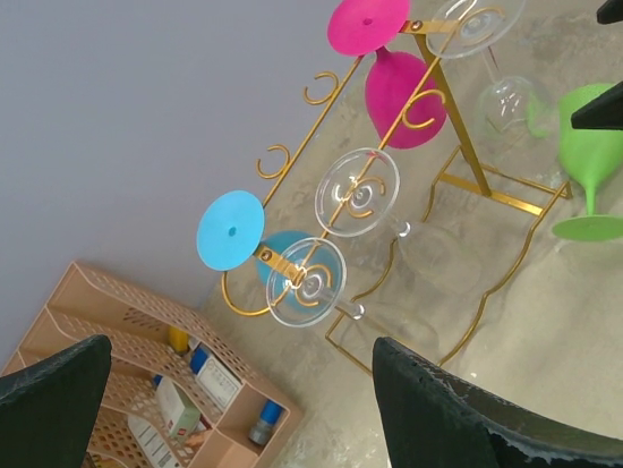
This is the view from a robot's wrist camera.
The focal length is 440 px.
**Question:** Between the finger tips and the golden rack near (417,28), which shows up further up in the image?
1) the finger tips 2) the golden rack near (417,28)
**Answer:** 2) the golden rack near (417,28)

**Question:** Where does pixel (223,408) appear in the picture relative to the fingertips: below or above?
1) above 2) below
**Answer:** 2) below

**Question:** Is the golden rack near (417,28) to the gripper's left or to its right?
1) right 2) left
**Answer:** 1) right

